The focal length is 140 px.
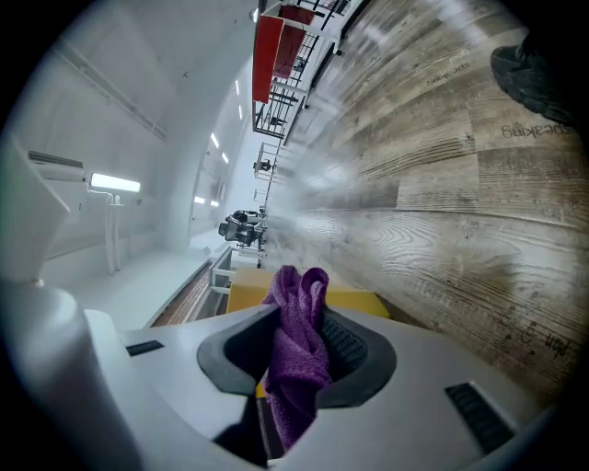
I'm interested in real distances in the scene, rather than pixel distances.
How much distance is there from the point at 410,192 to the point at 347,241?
0.232m

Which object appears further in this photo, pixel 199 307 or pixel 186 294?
pixel 186 294

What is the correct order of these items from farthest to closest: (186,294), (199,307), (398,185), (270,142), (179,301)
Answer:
(270,142) > (186,294) > (179,301) > (199,307) > (398,185)

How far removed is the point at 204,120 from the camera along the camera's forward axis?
2592 millimetres

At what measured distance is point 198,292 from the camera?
1.989 meters

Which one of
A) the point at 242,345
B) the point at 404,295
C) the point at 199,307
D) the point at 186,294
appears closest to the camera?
the point at 242,345

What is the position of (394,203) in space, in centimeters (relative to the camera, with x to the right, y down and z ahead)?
(21.9, -7.2, 27.7)

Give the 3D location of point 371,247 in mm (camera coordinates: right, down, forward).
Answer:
(185, 32, 327)

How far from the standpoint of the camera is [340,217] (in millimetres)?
487

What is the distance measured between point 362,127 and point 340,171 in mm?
192

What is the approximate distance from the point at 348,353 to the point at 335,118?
3.152ft

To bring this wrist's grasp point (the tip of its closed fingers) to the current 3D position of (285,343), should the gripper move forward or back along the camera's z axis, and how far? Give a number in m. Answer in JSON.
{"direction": "back", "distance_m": 0.027}

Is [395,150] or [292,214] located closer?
[395,150]

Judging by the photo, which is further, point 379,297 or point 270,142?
point 270,142

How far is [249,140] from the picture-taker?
426.0 centimetres

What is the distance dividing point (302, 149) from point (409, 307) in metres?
1.525

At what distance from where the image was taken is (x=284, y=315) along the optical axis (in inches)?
3.68

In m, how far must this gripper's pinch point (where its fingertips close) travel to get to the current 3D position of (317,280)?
0.028

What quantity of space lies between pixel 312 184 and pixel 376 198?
0.558m

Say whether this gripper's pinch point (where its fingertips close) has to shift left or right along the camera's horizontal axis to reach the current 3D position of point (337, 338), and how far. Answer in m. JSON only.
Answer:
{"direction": "right", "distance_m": 0.031}

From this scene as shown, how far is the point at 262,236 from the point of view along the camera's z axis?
142.96 inches

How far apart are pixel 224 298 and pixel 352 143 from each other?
2.572 m

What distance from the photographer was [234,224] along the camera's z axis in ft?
10.209

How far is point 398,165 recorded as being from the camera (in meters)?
0.268

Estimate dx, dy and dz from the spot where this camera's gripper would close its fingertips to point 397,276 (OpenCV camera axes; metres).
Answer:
(0.208, 0.031, 0.136)

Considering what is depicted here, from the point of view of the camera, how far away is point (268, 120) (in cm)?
315.8

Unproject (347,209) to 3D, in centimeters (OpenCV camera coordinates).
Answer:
(16.6, -8.8, 45.1)
